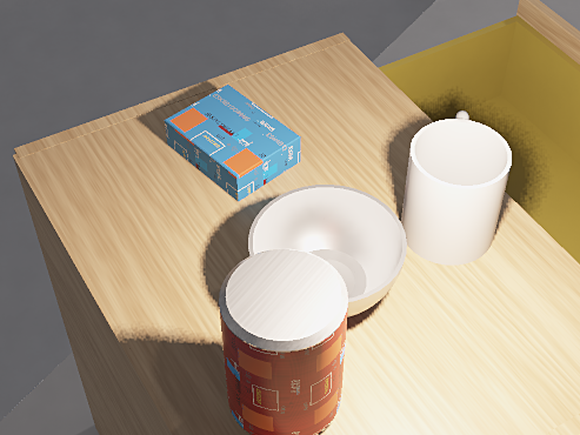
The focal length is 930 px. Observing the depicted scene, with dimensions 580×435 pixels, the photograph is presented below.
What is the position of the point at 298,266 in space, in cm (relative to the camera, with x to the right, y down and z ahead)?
(0.5, 2.9, 54.5)

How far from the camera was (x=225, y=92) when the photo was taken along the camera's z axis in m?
0.78

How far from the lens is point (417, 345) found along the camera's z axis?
2.098 feet

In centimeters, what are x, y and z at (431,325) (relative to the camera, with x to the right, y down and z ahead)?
(9.9, 7.6, 65.1)

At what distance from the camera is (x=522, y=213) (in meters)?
0.72

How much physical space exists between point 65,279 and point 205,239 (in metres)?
0.15

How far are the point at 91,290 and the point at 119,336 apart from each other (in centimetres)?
4.7

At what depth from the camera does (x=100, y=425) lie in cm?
101.7

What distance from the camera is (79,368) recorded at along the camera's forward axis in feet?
3.21

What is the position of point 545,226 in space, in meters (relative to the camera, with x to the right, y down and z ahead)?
(0.249, 0.009, 0.899)

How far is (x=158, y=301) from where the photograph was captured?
26.22 inches

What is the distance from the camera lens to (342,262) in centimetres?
68.4

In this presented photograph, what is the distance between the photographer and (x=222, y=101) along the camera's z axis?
2.525 feet

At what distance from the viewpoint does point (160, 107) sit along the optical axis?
80.8 cm
